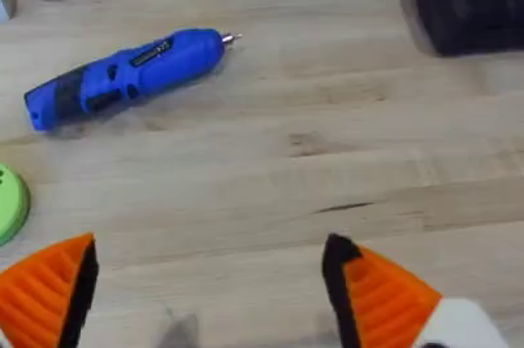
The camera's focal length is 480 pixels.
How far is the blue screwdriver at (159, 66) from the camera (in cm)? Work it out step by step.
Physical size ≈ 22.7 cm
Edges: (29, 114), (238, 37)
Size in the image = √((238 − 29)² + (114 − 37)²) = 223 px
Distance = focal length × physical size / size in the image = 480 × 22.7 / 223 = 48.9 cm
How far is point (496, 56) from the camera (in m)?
0.51
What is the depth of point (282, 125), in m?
0.48
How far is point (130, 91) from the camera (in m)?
0.46
